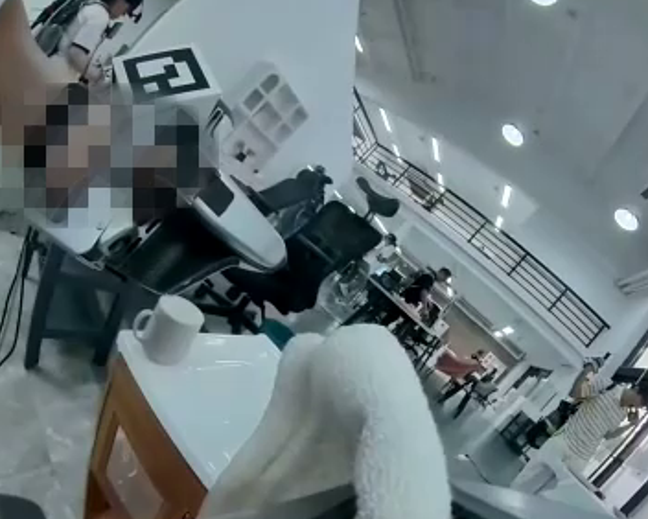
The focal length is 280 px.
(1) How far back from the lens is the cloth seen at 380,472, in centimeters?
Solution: 5.6 centimeters
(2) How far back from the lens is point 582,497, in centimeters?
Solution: 63.9 centimeters
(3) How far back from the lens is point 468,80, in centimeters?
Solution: 475.5 centimeters
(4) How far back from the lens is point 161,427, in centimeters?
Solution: 42.8 centimeters
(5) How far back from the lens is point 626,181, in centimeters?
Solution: 304.3 centimeters
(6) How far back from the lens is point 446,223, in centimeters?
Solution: 612.6 centimeters
